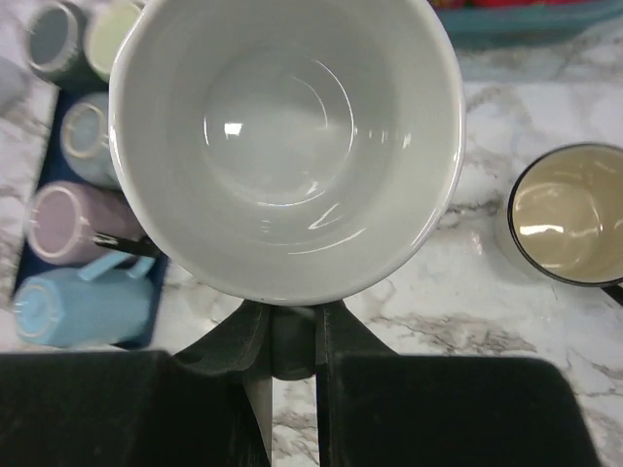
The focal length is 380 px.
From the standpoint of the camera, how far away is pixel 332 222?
13.1cm

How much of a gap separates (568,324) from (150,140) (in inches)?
13.24

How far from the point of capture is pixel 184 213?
10.9cm

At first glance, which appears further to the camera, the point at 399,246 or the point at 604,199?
the point at 604,199

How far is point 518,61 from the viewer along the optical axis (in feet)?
1.086

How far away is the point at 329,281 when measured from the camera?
109mm

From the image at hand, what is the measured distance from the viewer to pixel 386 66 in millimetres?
113

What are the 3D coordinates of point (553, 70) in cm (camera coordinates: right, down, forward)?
(20.4, -14.1, 32.2)

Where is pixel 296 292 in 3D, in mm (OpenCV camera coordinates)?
(-5, 16, 107)

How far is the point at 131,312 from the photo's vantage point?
1.295 ft

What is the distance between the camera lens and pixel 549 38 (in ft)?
1.048

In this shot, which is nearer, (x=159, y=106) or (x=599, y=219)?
(x=159, y=106)

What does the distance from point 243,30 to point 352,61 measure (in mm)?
34

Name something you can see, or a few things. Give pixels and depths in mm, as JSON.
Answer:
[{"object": "upright cream mug", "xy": [560, 214], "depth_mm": 307}]

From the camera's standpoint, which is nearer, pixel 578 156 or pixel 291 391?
pixel 578 156

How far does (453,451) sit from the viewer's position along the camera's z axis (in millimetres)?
29

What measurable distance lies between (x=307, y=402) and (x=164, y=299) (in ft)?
0.629

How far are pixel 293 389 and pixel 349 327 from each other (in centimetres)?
30.7
